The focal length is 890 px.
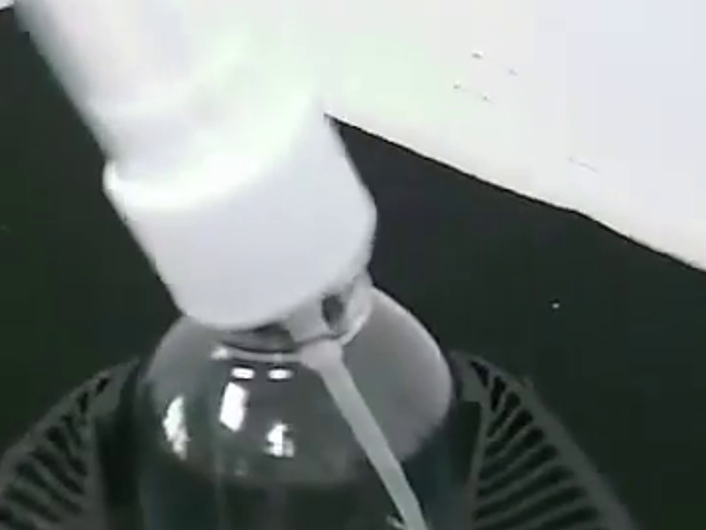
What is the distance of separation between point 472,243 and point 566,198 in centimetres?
5.3

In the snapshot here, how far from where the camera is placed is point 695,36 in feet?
0.914

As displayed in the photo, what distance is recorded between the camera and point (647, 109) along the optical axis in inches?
11.66

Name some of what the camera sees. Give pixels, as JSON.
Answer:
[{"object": "clear bottle", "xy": [277, 511]}]

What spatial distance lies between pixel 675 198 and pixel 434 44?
0.335ft

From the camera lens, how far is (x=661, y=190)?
30.3cm

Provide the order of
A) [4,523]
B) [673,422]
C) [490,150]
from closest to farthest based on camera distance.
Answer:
[4,523], [673,422], [490,150]

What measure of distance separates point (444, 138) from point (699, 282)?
110mm

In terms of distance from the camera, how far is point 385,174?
1.051ft

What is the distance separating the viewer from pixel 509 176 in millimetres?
334

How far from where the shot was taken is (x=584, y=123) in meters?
0.310

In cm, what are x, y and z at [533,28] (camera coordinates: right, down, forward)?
(6.2, -8.1, 30.7)

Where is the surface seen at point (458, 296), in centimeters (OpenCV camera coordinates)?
(3.2, 1.0, 27.6)

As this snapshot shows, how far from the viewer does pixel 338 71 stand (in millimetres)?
361

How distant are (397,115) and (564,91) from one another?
0.070 m

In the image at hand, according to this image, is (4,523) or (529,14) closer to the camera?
(4,523)

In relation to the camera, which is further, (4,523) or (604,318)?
(604,318)

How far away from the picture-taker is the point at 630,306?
276 mm
